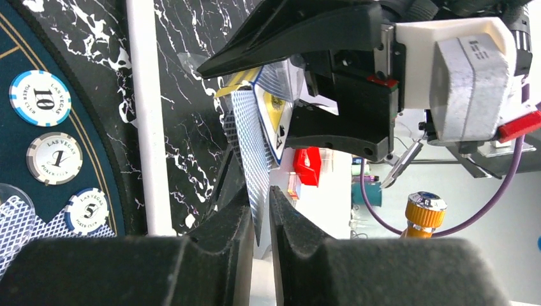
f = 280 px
The vector from the blue mat located at column 13, row 143 to the spot at column 282, row 55 has a length of 18.9 cm.
Of the blue mat located at column 13, row 143 and the spot at column 249, row 131, the one with the larger depth is the blue mat located at column 13, row 143.
The image puts the spot at column 311, row 189 at a depth of 127.9 cm.
Relative to the camera, the spot at column 209, row 70 sits at a depth of 19.2 cm.
The z-distance from the camera to the spot at column 175, row 136 is 35.9 cm.
A straight line from the spot at column 249, row 131 to the spot at column 209, row 70 would be 6.6 cm long.
From where the picture was taken, the spot at column 282, row 55 is about 17.5 cm away.
The estimated depth of the spot at column 134, row 18 from the camera is 26.5 cm.
